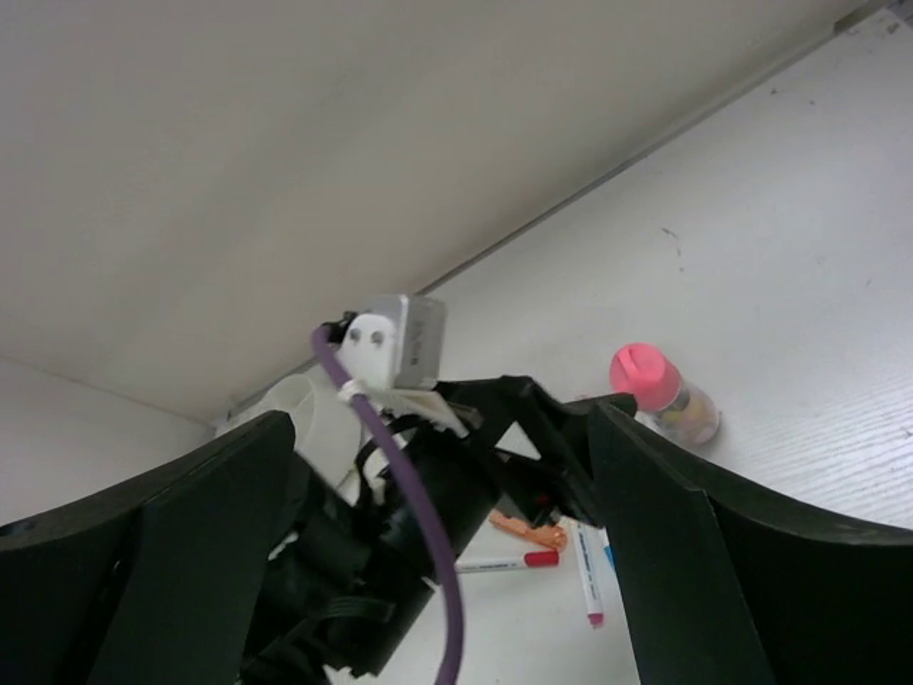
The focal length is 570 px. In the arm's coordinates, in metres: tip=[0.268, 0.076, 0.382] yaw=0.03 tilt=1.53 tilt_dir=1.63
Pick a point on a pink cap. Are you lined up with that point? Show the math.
Pink cap: at (642, 371)
Going straight down, the gripper lands at: (793, 622)
Error right in the picture ≈ -0.018 m
Error up in the picture ≈ 0.143 m
Picture right, in the arm's axes = (cos(yaw), sin(yaw)) = (cos(0.03), sin(0.03)) = (1.000, 0.030)
Picture up, in the arm's axes = (-sin(yaw), cos(yaw)) = (-0.030, 1.000)
Move = error right × picture right + error up × picture up = -0.018 × (1.000, 0.030) + 0.143 × (-0.030, 1.000) = (-0.022, 0.142) m
New position = tip + move = (0.268, 0.076) + (-0.022, 0.142) = (0.246, 0.218) m
Distance to move = √((-0.022)² + 0.142²) = 0.144 m
Lined up (within 0.02 m)? 0.144 ≥ 0.02, so no
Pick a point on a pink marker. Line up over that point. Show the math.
Pink marker: at (534, 560)
Going straight down, the gripper lands at: (793, 622)
Error right in the picture ≈ -0.187 m
Error up in the picture ≈ 0.073 m
Picture right, in the arm's axes = (cos(yaw), sin(yaw)) = (cos(0.03), sin(0.03)) = (1.000, 0.030)
Picture up, in the arm's axes = (-sin(yaw), cos(yaw)) = (-0.030, 1.000)
Move = error right × picture right + error up × picture up = -0.187 × (1.000, 0.030) + 0.073 × (-0.030, 1.000) = (-0.189, 0.067) m
New position = tip + move = (0.268, 0.076) + (-0.189, 0.067) = (0.079, 0.143) m
Distance to move = √((-0.189)² + 0.067²) = 0.201 m
Lined up to begin with (within 0.02 m)? 0.201 ≥ 0.02, so no
